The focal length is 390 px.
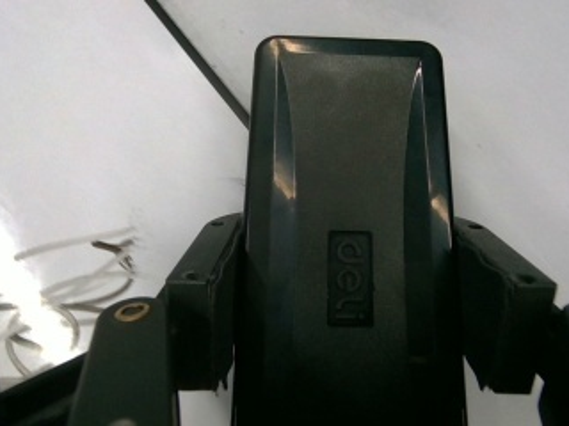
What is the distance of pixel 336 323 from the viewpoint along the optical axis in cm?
7.2

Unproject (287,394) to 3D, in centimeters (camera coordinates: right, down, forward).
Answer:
(0.1, 3.4, 7.2)

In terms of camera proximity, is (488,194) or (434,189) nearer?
(434,189)

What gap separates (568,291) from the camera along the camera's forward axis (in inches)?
4.93

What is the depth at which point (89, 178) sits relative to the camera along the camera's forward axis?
0.12 metres

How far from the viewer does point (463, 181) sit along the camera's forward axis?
5.19 inches

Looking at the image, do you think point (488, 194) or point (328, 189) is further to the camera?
point (488, 194)

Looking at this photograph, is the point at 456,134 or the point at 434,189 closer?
the point at 434,189

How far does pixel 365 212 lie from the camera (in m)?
0.08

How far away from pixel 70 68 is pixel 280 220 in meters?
0.10

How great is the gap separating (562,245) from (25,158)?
0.579ft

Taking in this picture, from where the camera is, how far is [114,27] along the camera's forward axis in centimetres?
13.2

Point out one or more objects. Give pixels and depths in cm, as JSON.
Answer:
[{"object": "eraser", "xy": [344, 231], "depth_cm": 7.6}]

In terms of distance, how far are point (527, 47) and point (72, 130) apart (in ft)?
0.56

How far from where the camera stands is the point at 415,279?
0.244 ft

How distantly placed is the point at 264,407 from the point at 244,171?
71 mm

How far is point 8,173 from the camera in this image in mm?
117

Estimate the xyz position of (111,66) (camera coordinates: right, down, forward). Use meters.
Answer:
(-0.056, -0.048, 0.128)
